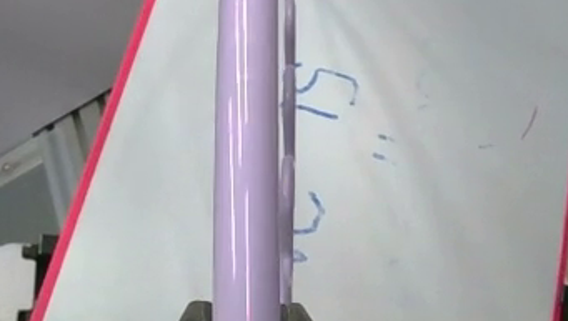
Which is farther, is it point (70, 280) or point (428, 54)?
point (428, 54)

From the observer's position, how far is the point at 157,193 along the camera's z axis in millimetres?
389

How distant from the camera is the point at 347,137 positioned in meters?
0.440

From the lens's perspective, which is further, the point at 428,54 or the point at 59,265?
the point at 428,54

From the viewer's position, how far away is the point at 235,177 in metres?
0.124

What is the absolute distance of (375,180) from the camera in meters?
0.436

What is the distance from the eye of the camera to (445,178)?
452mm

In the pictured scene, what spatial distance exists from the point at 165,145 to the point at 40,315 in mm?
113

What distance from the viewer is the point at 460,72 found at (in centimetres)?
48.3

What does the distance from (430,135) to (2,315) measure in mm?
281

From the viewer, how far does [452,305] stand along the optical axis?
0.424 metres

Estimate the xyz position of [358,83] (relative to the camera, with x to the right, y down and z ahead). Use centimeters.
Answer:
(4.5, -4.6, 45.5)

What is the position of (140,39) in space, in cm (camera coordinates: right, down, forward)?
(-8.2, -6.8, 41.6)

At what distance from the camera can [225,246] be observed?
119mm

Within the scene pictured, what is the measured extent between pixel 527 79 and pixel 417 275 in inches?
6.55

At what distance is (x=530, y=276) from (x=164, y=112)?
0.244m

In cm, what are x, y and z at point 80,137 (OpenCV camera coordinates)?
(-20.1, -2.2, 71.1)

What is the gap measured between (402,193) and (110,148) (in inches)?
6.82

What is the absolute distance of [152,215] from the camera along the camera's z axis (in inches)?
15.12

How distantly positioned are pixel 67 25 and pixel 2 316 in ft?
1.073
